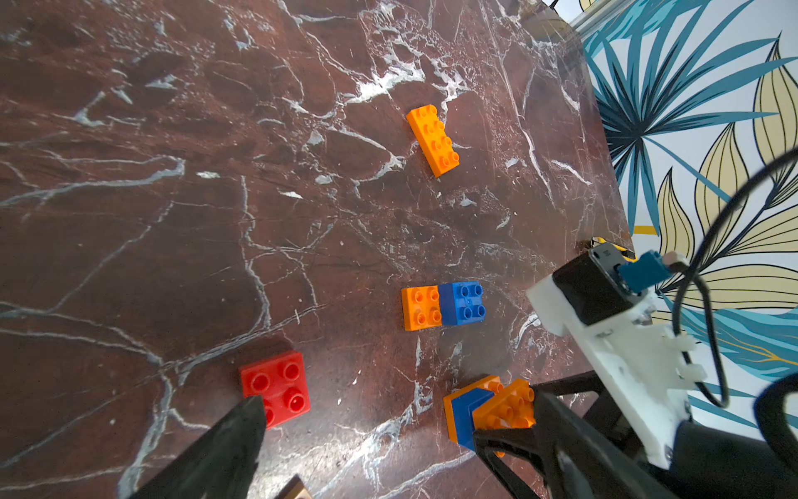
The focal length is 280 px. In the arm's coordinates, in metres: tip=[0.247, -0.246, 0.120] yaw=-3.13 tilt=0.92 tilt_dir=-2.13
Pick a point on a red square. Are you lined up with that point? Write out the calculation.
Red square: pixel (277, 384)
Going straight down, the gripper lands at: (302, 371)
Gap right in the image ~ -0.019 m
Gap up in the image ~ -0.003 m
Image right, in the arm's axes = (cos(yaw), sin(yaw)) = (cos(-3.13), sin(-3.13)) = (-1.000, -0.012)
Image up, in the arm's axes = (-sin(yaw), cos(yaw)) = (0.012, -1.000)
Move = gap right * image right + gap up * image up = -0.019 * (-1.000, -0.012) + (-0.003) * (0.012, -1.000) = (0.019, 0.003) m
Target = tip + move = (0.247, -0.246) + (0.019, 0.003) = (0.266, -0.243) m
Length of the move = sqrt(0.019**2 + 0.003**2) = 0.019 m
Lined up (within 0.02 m)? 0.019 < 0.02, so yes
